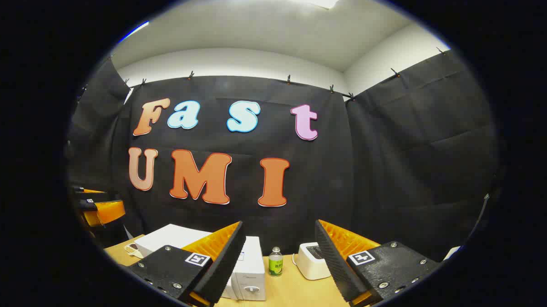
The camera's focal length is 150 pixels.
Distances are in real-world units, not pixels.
Pixel 191,226 from pixel 296,142, distance? Answer: 824mm
Pixel 307,68 from pixel 275,235, distance? Answer: 2023mm
Pixel 265,54 from pixel 199,61, distance? Answer: 870mm
Give me the depth of pixel 275,235. Answer: 677mm
Which has the larger depth value, pixel 191,226 or pixel 375,100? Answer: pixel 375,100
Which is nearer to us in this shot, pixel 199,61 or pixel 265,54? Answer: pixel 199,61
Which is more close to camera, pixel 296,142 or pixel 307,68? Answer: pixel 296,142
